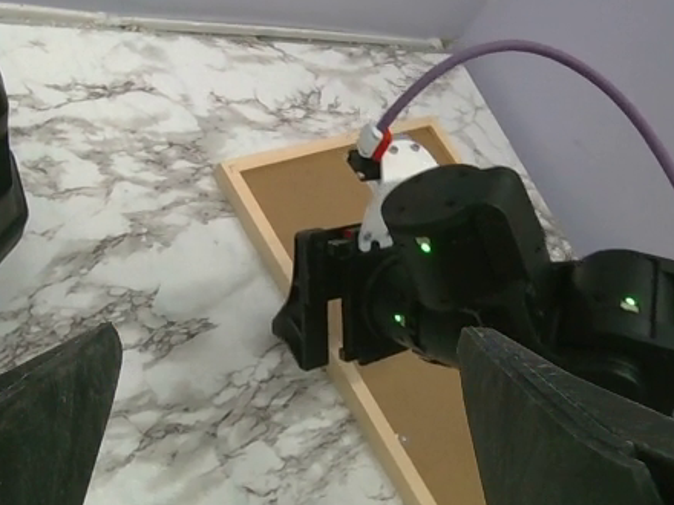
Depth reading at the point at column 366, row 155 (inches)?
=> Depth: 15.3 inches.
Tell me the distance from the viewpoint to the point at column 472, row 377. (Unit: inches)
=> About 5.5 inches.
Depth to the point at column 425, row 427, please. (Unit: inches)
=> About 21.7 inches.
